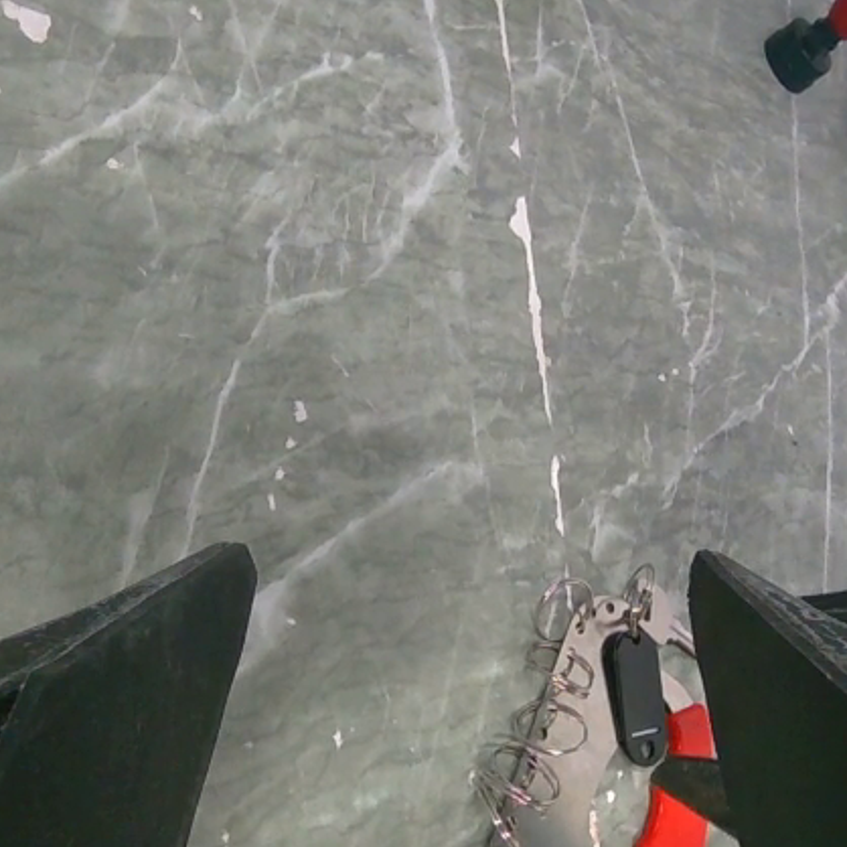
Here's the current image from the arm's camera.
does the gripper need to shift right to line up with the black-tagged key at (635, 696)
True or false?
True.

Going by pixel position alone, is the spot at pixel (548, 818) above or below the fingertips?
In the photo, the spot at pixel (548, 818) is below the fingertips.

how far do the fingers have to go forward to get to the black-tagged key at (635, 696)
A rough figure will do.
Around 4 centimeters to go.

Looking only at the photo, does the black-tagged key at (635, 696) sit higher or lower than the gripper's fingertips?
The black-tagged key at (635, 696) is lower in the photo.

